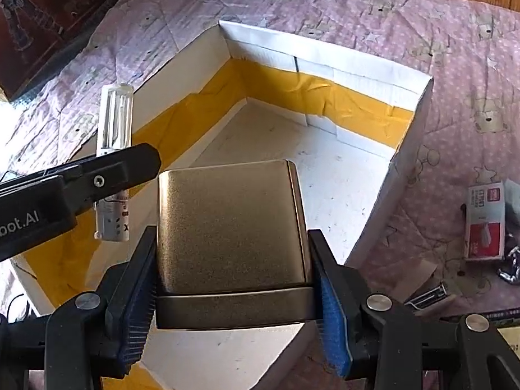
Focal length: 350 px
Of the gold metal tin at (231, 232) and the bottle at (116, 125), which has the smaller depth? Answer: gold metal tin
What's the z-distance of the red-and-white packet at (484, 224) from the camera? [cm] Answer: 23.0
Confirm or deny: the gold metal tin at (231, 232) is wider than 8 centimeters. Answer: No.
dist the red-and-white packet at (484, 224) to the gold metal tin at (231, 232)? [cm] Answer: 25.4
